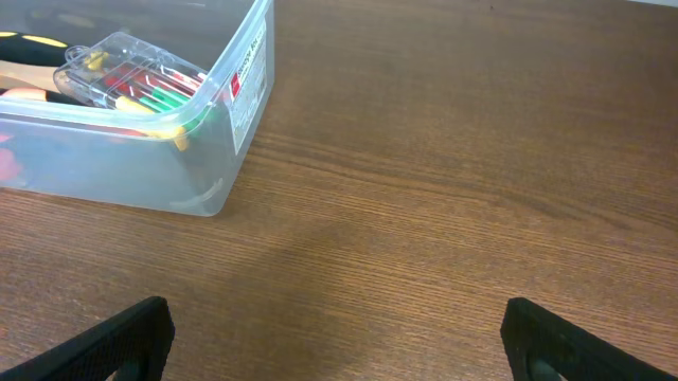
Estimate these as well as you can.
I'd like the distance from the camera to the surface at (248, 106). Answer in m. 0.245
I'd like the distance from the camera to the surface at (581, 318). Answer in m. 0.211
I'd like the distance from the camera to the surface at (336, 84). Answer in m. 0.336
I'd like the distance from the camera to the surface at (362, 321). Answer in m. 0.202
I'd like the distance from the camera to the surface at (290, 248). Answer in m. 0.228
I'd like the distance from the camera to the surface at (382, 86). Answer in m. 0.339
